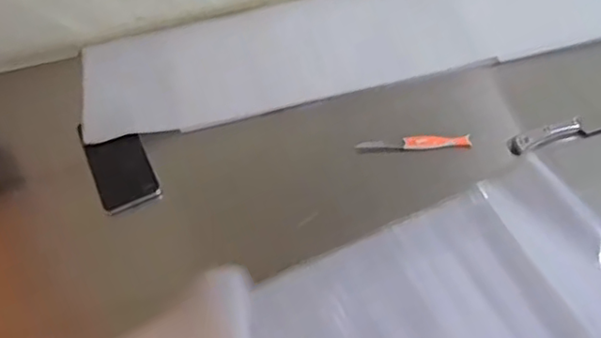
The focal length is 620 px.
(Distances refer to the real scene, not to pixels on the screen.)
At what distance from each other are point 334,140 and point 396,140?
0.082 metres

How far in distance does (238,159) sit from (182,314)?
0.301 metres

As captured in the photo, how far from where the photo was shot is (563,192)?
2.409 feet

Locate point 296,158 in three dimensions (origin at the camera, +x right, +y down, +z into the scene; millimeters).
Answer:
(-6, -14, 825)

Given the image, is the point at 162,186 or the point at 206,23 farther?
the point at 206,23

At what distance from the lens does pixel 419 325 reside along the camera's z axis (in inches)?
25.97

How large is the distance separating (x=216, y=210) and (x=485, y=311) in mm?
351

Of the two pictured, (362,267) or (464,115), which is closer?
(362,267)

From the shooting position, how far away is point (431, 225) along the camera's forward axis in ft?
2.402

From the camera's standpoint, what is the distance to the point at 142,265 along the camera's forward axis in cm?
76.3

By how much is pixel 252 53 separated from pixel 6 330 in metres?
0.583

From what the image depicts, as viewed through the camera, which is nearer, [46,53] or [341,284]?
[341,284]

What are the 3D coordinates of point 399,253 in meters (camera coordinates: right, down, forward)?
(0.114, 0.098, 0.713)

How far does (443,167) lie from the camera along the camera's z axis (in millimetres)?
794

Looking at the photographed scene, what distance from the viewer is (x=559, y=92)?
2.755 feet

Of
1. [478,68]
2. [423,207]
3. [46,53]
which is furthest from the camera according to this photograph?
[46,53]

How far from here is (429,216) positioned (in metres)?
0.741

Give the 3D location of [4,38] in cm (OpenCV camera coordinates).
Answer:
(-44.1, -19.5, 92.3)

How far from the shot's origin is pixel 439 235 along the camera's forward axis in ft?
2.368

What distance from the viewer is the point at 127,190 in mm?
795

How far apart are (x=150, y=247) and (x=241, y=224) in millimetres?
116

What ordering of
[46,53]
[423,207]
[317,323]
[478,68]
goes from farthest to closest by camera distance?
[46,53], [478,68], [423,207], [317,323]

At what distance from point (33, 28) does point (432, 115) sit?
1.987 feet
